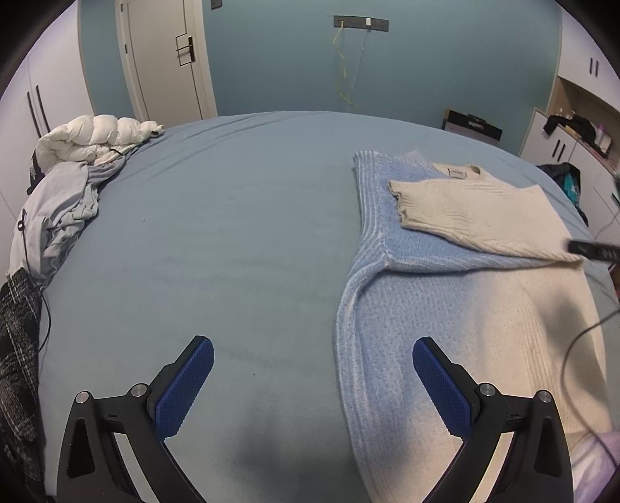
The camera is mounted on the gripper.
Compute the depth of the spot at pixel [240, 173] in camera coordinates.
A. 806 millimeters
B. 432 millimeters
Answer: B
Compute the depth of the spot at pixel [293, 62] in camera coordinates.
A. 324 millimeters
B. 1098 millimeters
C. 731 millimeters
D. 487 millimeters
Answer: B
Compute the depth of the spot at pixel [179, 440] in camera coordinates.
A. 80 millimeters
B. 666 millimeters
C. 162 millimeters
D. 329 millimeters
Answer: C
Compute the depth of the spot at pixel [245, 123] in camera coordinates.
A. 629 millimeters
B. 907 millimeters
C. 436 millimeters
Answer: A
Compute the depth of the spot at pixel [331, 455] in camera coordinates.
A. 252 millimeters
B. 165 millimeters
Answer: B
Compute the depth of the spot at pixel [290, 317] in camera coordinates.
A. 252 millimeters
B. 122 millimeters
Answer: A
